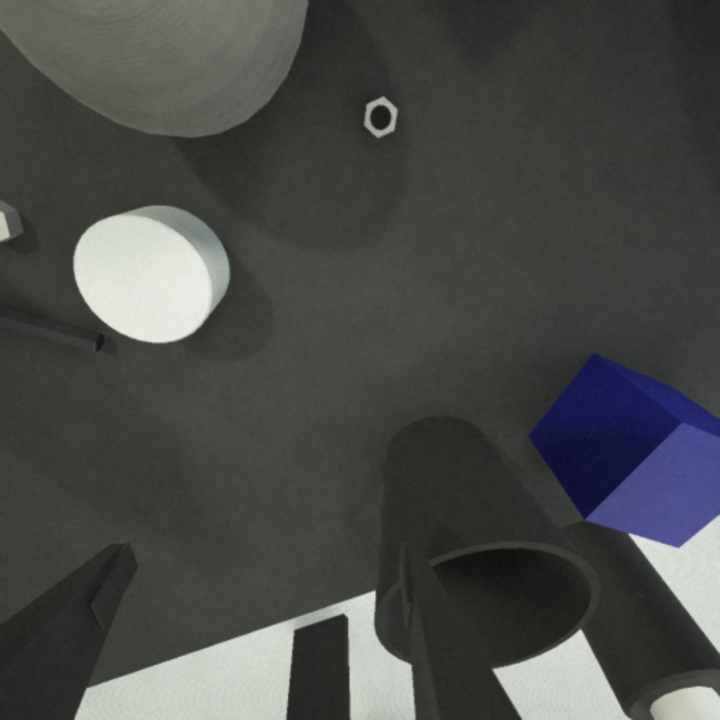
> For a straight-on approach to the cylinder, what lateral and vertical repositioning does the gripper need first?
left 4.2 centimeters, up 5.6 centimeters
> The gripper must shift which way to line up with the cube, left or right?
right
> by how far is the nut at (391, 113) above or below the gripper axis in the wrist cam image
up 10.0 centimeters
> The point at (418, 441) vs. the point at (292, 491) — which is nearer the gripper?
the point at (418, 441)
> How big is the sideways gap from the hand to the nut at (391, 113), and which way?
right 3.3 centimeters
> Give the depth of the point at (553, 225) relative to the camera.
14.5 centimeters
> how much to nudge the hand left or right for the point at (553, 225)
right 9.5 centimeters
